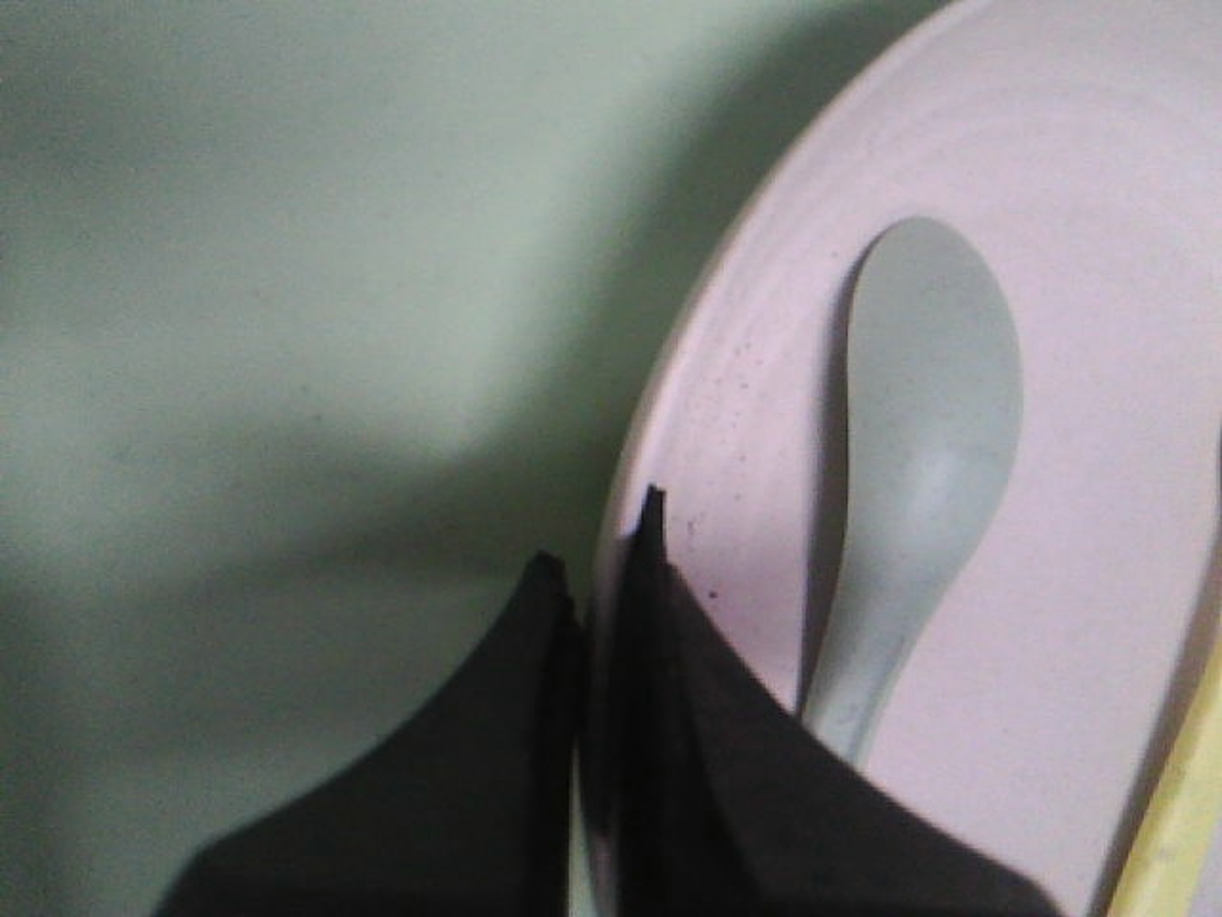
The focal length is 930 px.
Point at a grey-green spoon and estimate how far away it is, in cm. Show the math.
Pixel: (936, 373)
Endpoints: (899, 666), (951, 230)
Size in pixels = √((951 − 899)² + (666 − 230)²) = 439 px
Actual size ≈ 8.1 cm
Depth = focal length × actual size ÷ size in pixels = 930 × 8.1 ÷ 439 = 17.2 cm
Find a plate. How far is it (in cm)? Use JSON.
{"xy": [1051, 128], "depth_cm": 18.0}
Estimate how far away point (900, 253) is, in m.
0.168
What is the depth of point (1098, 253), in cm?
19.5
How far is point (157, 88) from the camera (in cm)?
11.8
